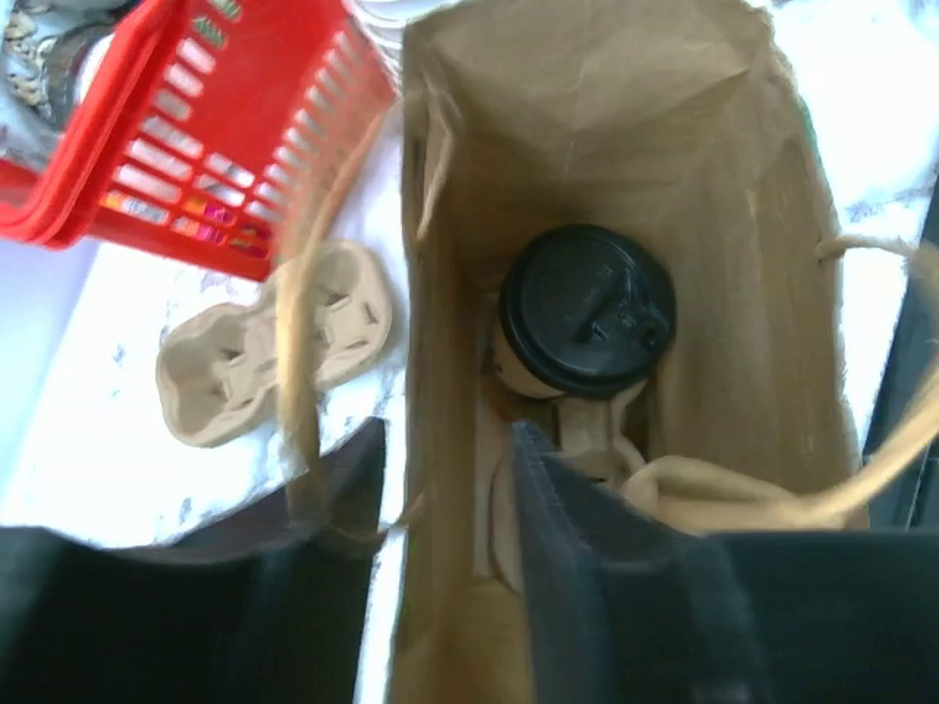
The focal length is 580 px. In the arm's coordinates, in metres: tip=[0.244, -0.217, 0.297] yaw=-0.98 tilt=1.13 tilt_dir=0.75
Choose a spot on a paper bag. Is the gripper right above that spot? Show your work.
Paper bag: pixel (640, 118)
Going straight down, the gripper lands at: (593, 470)
Gap right in the image ≈ 0.053 m
Gap up in the image ≈ 0.117 m
Image right, in the arm's axes = (cos(yaw), sin(yaw)) = (cos(-0.98), sin(-0.98)) = (0.557, -0.830)
Image up, in the arm's axes = (-sin(yaw), cos(yaw)) = (0.830, 0.557)
Move = gap right · image right + gap up · image up = 0.053 · (0.557, -0.830) + 0.117 · (0.830, 0.557) = (0.127, 0.021) m
Target = tip + move = (0.244, -0.217) + (0.127, 0.021) = (0.371, -0.196) m
Distance to move = √(0.127² + 0.021²) = 0.129 m
Lined up (within 0.02 m)? 0.129 ≥ 0.02, so no
